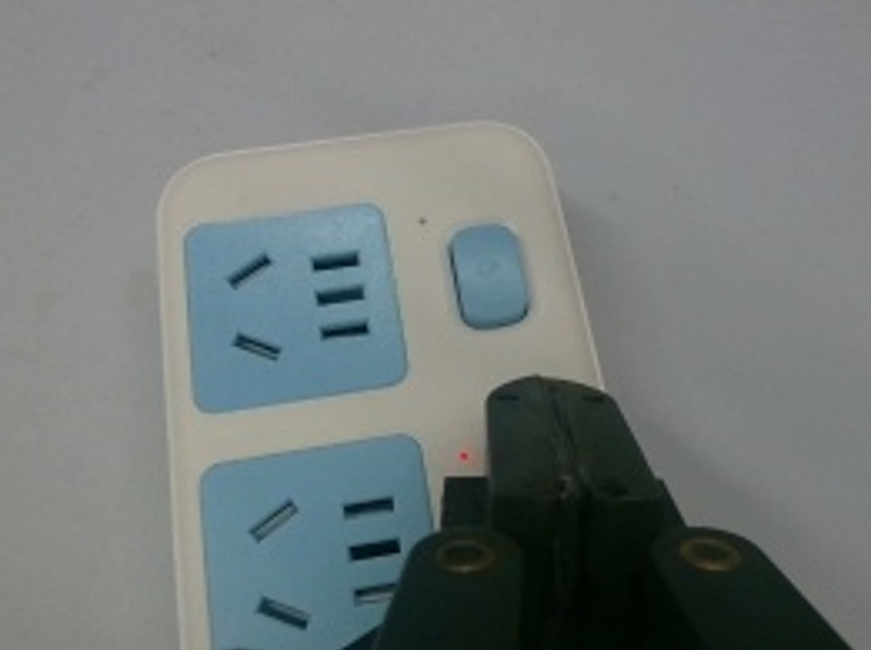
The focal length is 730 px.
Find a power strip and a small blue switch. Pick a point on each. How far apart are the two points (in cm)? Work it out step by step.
Power strip: pixel (368, 278), depth ~ 12.3 cm
Small blue switch: pixel (488, 261), depth ~ 12.4 cm
Offset across the image ~ 2.1 cm
Depth offset = 12.4 - 12.3 = 0.1 cm
Total distance = sqrt(offset across the image**2 + depth offset**2) = sqrt(2.1**2 + 0.1**2) = 2.1 cm
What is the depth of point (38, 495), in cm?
13.9
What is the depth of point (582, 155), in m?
0.167
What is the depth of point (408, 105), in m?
0.169
